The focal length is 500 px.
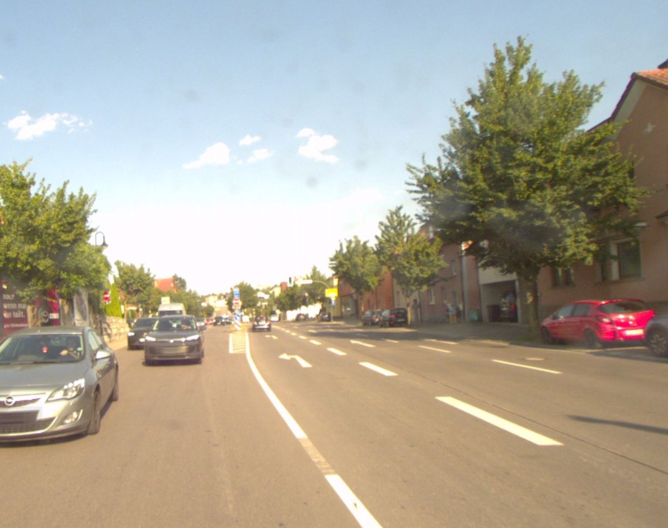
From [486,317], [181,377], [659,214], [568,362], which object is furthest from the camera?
[486,317]

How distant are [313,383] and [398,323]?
1162 inches

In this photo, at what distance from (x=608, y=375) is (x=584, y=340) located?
18.2ft

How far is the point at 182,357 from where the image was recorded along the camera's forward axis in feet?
47.7

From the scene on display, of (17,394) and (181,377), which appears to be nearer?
(17,394)

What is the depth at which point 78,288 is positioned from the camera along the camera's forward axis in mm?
21046

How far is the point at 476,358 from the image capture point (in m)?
16.4

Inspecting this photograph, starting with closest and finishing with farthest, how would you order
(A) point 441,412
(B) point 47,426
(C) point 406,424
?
(B) point 47,426
(C) point 406,424
(A) point 441,412

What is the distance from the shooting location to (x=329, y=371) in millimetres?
13809

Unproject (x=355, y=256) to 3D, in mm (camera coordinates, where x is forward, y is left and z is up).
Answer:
(51946, -1422, 586)

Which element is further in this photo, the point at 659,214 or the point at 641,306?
the point at 659,214

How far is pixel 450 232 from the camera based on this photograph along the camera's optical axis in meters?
21.3

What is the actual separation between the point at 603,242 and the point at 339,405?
55.9ft

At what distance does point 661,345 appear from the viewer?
1467 centimetres

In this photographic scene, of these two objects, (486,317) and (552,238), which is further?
(486,317)

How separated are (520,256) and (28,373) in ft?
63.1

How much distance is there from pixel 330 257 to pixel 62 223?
129ft

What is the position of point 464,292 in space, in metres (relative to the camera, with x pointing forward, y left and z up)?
(37.62, -8.17, -2.14)

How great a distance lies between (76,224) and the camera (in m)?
15.0

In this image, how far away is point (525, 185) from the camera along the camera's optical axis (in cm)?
1899

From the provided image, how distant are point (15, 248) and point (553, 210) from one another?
17322 millimetres

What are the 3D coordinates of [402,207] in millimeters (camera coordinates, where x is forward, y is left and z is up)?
(38243, -4133, 3776)

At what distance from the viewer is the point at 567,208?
18.9 m
